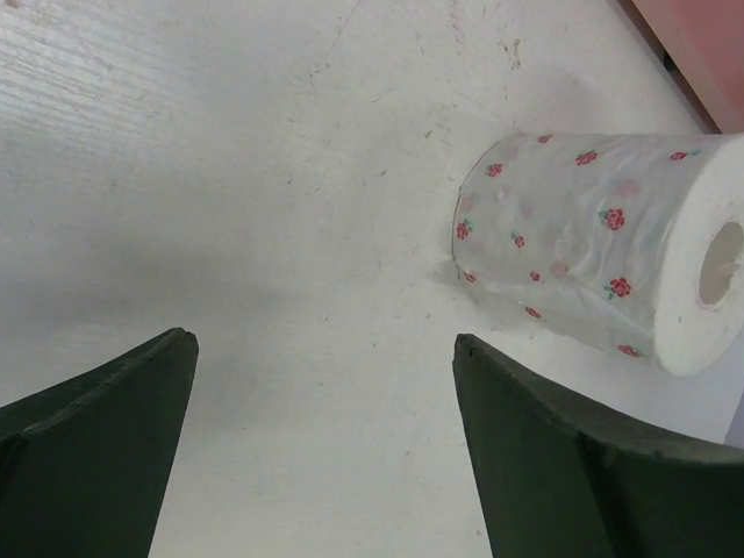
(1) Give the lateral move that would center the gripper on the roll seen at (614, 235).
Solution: Right 11.8 centimetres.
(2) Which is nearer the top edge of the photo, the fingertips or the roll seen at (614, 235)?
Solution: The roll seen at (614, 235).
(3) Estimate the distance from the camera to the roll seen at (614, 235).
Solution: 20.6 centimetres.
